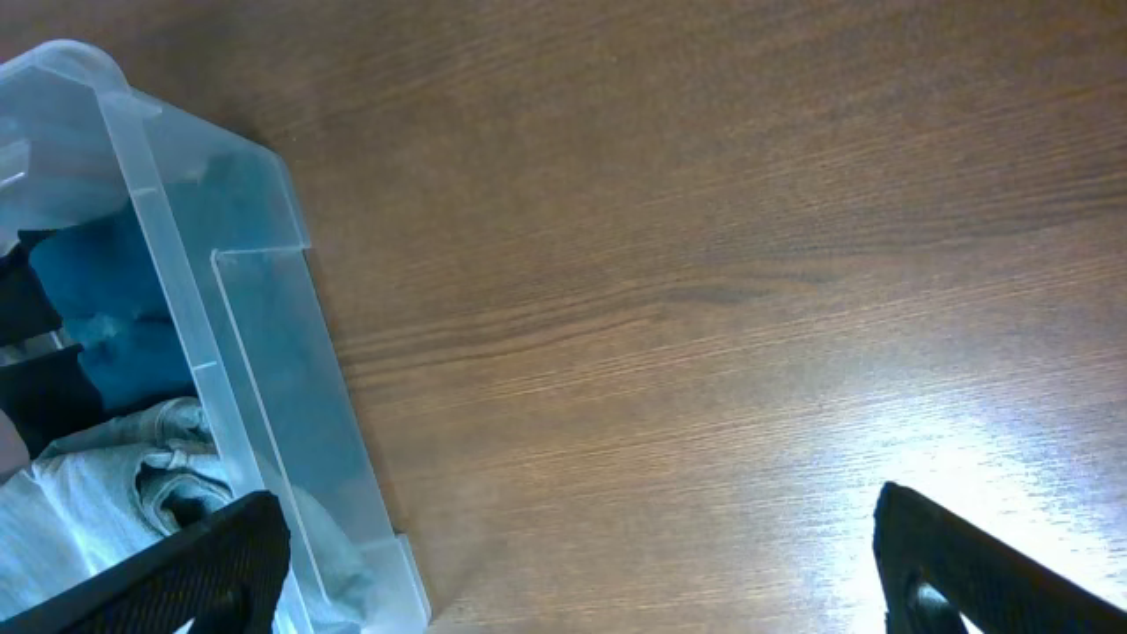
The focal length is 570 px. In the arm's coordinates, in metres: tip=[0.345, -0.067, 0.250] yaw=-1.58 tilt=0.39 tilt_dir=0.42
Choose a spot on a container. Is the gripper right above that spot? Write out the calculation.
Container: pixel (60, 147)
Where the gripper would land: (632, 340)
Error right in the picture ≈ -0.298 m
Error up in the picture ≈ 0.105 m
Picture right, in the arm's axes = (cos(yaw), sin(yaw)) = (cos(-1.58), sin(-1.58)) = (-0.009, -1.000)
Picture up, in the arm's axes = (-sin(yaw), cos(yaw)) = (1.000, -0.009)
Move = error right × picture right + error up × picture up = -0.298 × (-0.009, -1.000) + 0.105 × (1.000, -0.009) = (0.108, 0.297) m
New position = tip + move = (0.345, -0.067) + (0.108, 0.297) = (0.453, 0.230) m
Length of the move = √(0.108² + 0.297²) = 0.316 m
Lined up (within 0.02 m)? 0.316 ≥ 0.02, so no
